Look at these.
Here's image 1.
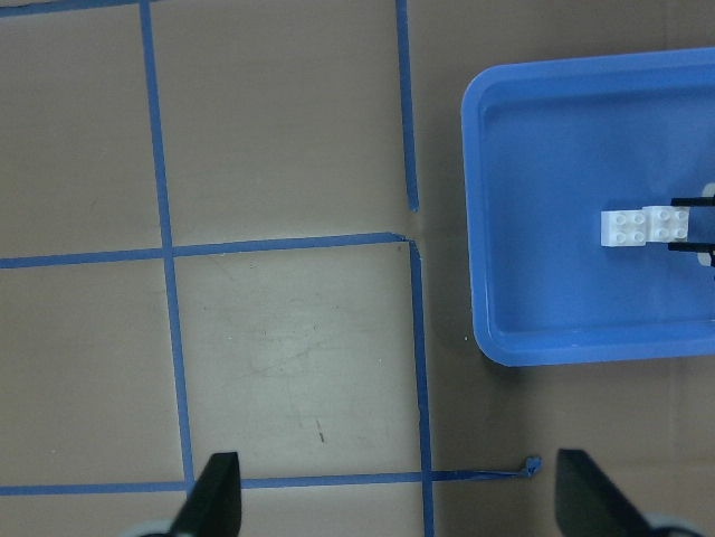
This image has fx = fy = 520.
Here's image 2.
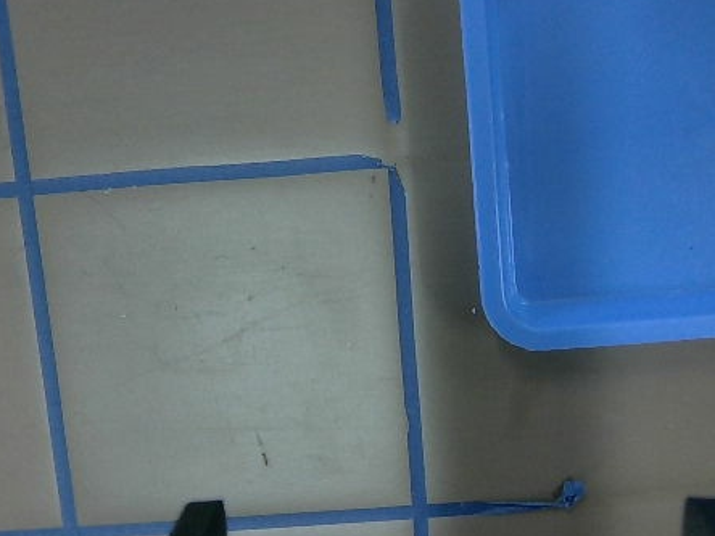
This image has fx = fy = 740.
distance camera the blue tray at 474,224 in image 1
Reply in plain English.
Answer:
The blue tray at 474,224 in image 1 sits 46.1 centimetres from the camera.
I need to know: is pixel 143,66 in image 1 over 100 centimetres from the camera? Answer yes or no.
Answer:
No
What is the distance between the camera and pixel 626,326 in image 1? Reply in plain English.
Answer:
The distance from the camera to pixel 626,326 in image 1 is 49.4 centimetres.
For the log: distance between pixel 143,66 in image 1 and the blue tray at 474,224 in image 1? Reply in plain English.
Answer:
The distance separating pixel 143,66 in image 1 and the blue tray at 474,224 in image 1 is roughly 35.0 centimetres.
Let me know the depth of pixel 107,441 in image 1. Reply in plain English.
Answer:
The distance from the camera to pixel 107,441 in image 1 is 53.5 centimetres.
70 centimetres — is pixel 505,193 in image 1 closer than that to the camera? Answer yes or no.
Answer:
Yes
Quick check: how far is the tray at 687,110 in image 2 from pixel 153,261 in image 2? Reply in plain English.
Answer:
distance from the tray at 687,110 in image 2 to pixel 153,261 in image 2 is roughly 35.9 centimetres
